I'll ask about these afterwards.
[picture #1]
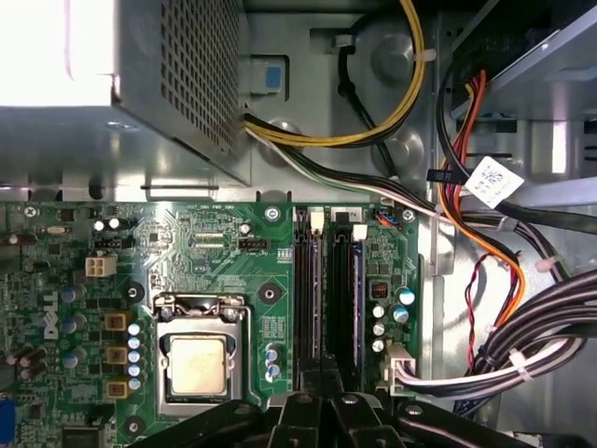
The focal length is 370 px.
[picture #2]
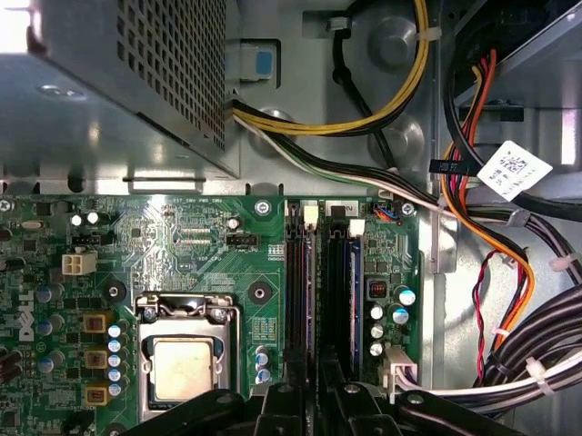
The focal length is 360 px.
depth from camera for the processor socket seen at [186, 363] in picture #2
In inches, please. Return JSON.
{"estimate_in": 7.0}
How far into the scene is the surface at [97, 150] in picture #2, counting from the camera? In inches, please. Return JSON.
{"estimate_in": 4.1}
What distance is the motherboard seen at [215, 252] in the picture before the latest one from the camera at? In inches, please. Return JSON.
{"estimate_in": 7.9}
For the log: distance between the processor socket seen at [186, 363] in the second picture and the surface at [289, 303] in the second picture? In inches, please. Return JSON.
{"estimate_in": 2.6}
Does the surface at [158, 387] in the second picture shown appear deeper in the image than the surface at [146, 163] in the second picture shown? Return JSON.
{"estimate": true}
